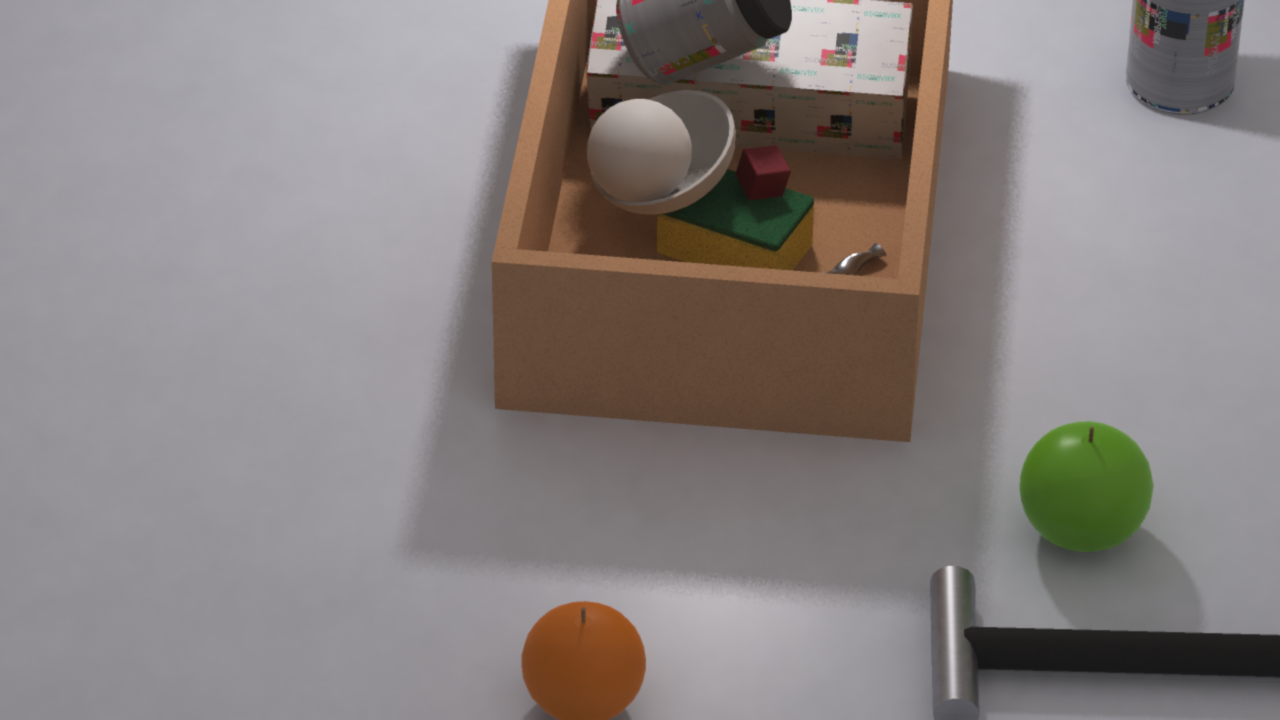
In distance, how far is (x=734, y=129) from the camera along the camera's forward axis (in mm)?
2857

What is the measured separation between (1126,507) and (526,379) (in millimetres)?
386

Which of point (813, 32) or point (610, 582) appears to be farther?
point (813, 32)

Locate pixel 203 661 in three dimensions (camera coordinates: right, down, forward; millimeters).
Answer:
(-256, 177, 2629)

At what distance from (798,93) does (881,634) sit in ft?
1.445

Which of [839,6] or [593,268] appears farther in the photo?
[839,6]

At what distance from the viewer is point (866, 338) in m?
2.724

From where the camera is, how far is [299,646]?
263.9 cm

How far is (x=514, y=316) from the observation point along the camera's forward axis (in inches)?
108.07

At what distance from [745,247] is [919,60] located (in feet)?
0.825

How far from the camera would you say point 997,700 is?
2.608 metres

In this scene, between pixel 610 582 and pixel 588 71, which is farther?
pixel 588 71

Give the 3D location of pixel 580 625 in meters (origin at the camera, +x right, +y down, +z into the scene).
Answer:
(-0.034, 0.152, 2.559)

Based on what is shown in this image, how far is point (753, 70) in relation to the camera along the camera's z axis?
9.621 ft

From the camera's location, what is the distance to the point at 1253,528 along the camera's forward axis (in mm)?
2719

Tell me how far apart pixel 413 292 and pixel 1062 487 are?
1.546ft

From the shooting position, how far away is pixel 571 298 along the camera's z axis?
2.730 metres
